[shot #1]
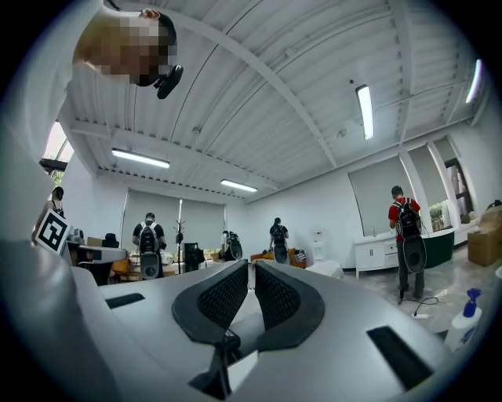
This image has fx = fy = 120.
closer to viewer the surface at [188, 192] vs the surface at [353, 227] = surface at [353, 227]
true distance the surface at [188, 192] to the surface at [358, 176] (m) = 4.94
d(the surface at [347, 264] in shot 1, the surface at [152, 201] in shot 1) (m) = 5.46
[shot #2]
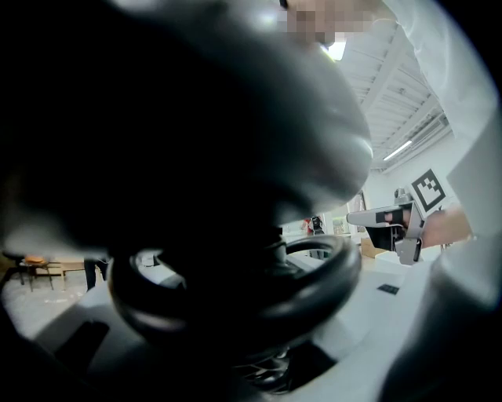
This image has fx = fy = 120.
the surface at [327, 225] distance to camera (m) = 3.51
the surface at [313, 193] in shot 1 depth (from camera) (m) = 3.13
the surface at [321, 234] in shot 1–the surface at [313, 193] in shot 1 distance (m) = 1.16
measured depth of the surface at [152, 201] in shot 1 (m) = 2.93
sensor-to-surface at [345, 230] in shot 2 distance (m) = 3.42
